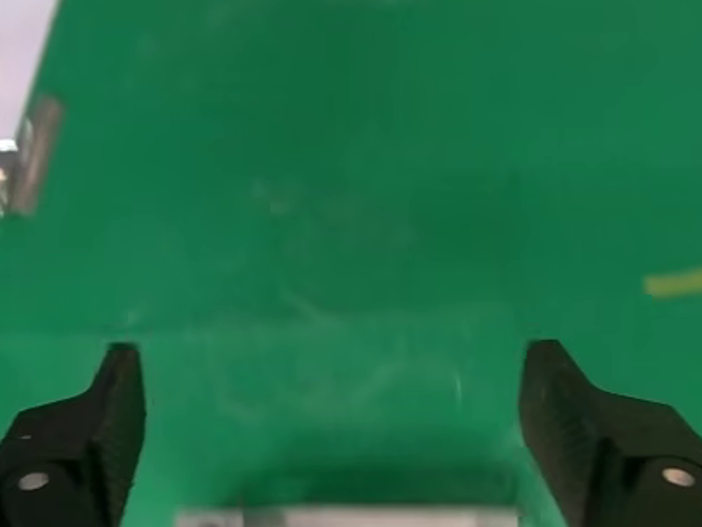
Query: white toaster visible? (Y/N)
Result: N
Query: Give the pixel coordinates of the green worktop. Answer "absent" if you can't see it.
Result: (583, 115)
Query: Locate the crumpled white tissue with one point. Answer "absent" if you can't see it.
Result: absent
